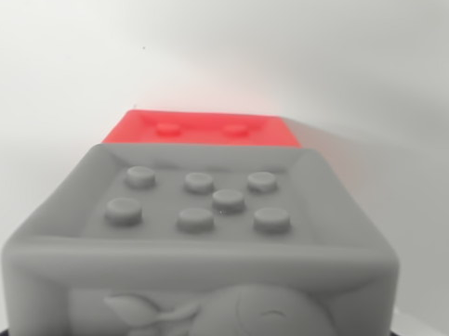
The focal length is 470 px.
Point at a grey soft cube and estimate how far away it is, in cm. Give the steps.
Pixel: (178, 262)
Opposite edges: (3, 262), (397, 262)
Apparent span = 397 - 3 = 394 px
Real span ~ 6.0 cm
Depth = focal length * real span / apparent span = 470 * 6.0 / 394 = 7.2 cm
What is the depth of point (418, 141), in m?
0.165
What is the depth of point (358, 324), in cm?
7.6
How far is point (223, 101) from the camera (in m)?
0.160
